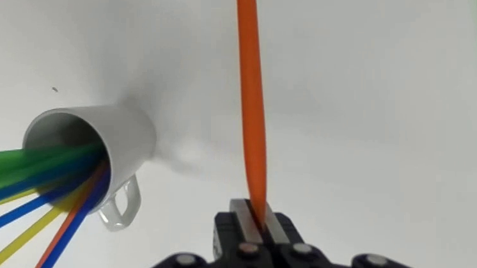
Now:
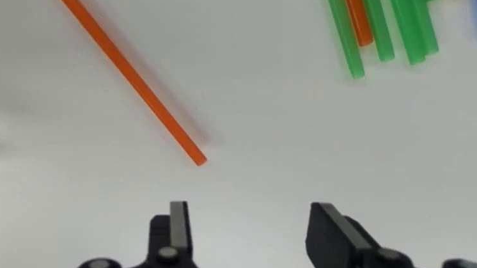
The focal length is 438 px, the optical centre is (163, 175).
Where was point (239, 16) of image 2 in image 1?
[417, 109]
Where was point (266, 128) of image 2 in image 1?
[419, 199]
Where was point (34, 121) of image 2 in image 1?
[227, 155]
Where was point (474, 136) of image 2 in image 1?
out of view
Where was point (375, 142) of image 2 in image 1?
out of view
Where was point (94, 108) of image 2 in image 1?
[278, 155]
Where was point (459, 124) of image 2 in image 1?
out of view
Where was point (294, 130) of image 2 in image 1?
[444, 206]
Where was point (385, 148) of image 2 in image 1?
out of view
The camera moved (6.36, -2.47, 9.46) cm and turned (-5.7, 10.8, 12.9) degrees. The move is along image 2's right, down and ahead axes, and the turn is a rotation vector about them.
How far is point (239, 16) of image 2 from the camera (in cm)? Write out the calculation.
Same point in image 1: (417, 109)
Lens distortion: small
Corrected for the turn = (417, 109) rotated by (5.7, -10.8, -12.9) degrees = (298, 28)
Disparity in x = 298 - 239 = 59 px
Pixels from centre = 298 - 163 = 135 px
Depth = (focal length * move right - pixels from centre * move ahead) / disparity = (438 * 6.36 - 135 * 9.46) / 59 = (2785.68 - 1277.1) / 59 = 1508.58 / 59 = 25.6 cm
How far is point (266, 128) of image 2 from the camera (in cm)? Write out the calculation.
Same point in image 1: (419, 199)
Lens distortion: small
Corrected for the turn = (419, 199) rotated by (5.7, -10.8, -12.9) degrees = (314, 111)
Disparity in x = 314 - 266 = 48 px
Pixels from centre = 314 - 163 = 151 px
Depth = (focal length * move right - pixels from centre * move ahead) / disparity = (438 * 6.36 - 151 * 9.46) / 48 = (2785.68 - 1428.46) / 48 = 1357.22 / 48 = 28.3 cm
